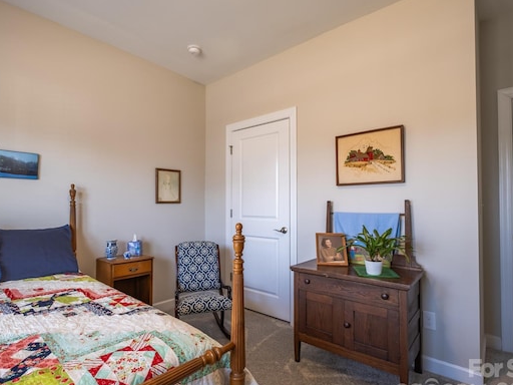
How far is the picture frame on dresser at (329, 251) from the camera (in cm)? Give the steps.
Endpoints: (332, 232), (332, 265)
Actual size ≈ 27.6 cm
Size in pixels = 265 − 232 = 33 px
Focal length ≈ 270 px
Depth = focal length × actual size ÷ size in pixels = 270 × 27.6 ÷ 33 = 225.8 cm
